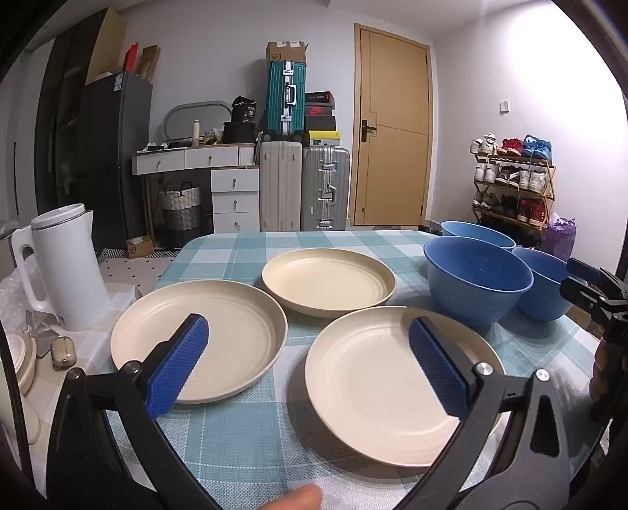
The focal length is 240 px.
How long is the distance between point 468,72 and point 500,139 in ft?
3.262

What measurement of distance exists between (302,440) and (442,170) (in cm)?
325.4

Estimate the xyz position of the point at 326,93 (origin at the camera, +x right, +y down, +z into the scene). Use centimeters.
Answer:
(18.2, -145.0, 196.1)

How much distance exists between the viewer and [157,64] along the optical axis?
1736 millimetres

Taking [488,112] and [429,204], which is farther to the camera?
[429,204]

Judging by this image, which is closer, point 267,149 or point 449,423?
point 449,423

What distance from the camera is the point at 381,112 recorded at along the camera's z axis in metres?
2.453

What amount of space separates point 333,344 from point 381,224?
2.876 metres

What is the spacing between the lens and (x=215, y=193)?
193.3 centimetres

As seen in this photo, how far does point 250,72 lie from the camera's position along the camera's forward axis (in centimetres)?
200.6

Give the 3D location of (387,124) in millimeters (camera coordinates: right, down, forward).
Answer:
(962, -1460, 2512)

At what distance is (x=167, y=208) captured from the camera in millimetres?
1885

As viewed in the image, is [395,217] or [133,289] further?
[395,217]

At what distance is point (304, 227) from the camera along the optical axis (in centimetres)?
217.3

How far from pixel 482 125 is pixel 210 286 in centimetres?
289.7

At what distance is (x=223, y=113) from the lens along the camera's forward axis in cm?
208.9

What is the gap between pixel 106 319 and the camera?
1.328 ft
